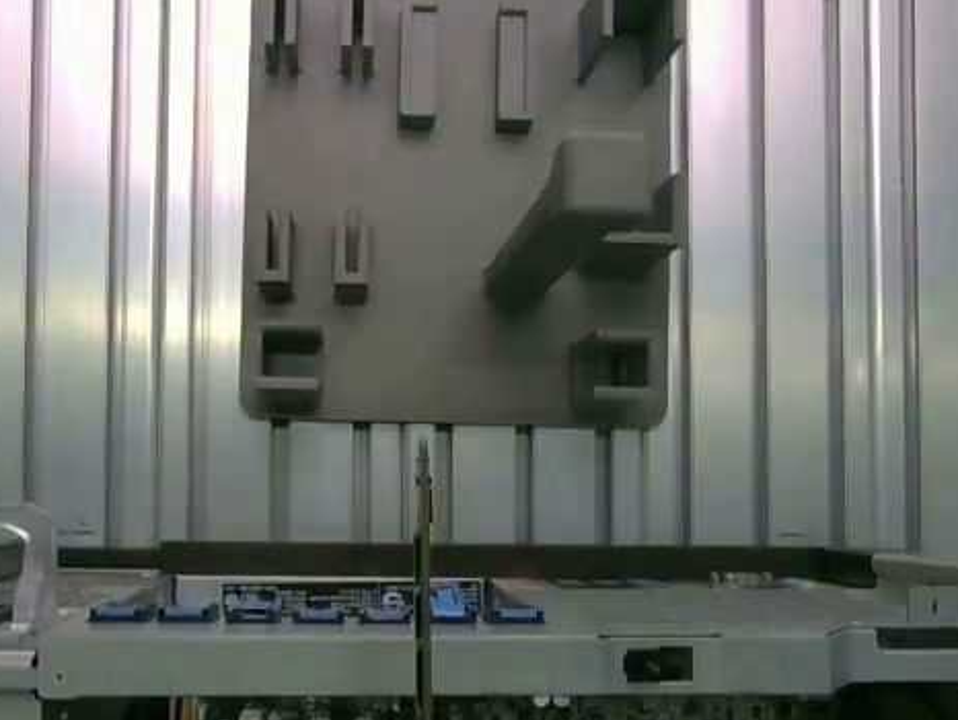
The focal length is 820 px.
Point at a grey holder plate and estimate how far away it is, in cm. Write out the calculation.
Pixel: (465, 221)
Opposite edges: (247, 187), (683, 197)
Size in pixels = sqrt((683 - 247)^2 + (197 - 187)^2) = 436 px
Real size: about 20.2 cm
Distance = focal length * real size / size in pixels = 820 * 20.2 / 436 = 38.0 cm
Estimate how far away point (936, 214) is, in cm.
41.2
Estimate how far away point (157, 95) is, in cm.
39.9
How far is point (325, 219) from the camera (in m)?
0.391
